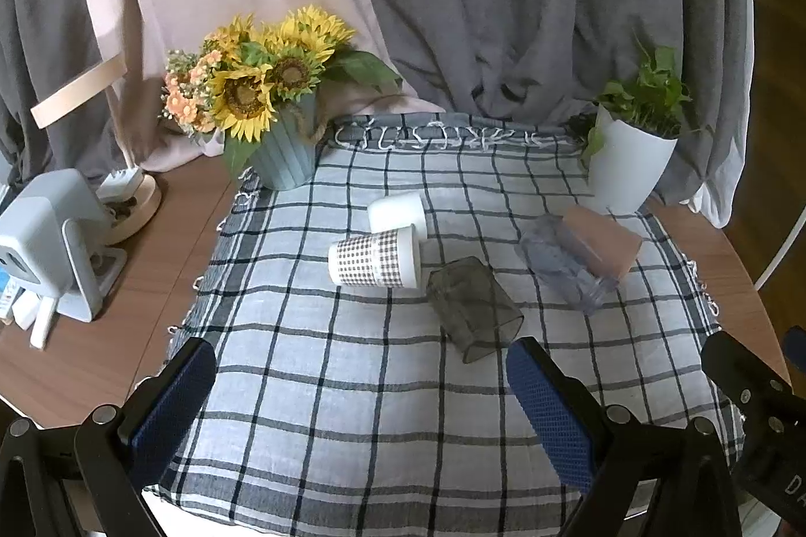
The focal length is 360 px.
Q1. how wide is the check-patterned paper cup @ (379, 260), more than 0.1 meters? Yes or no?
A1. No.

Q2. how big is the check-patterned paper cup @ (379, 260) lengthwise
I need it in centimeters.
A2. I'd say 9.7 centimeters.

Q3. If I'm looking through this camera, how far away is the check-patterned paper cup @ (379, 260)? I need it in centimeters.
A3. I'd say 36.1 centimeters.

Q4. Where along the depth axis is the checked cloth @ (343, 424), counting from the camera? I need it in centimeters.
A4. Roughly 29.7 centimeters from the viewpoint.

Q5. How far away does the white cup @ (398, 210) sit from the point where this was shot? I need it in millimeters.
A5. 407 millimeters or so.

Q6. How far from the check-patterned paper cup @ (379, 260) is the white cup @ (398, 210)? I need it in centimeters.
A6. Roughly 7.5 centimeters in a straight line.

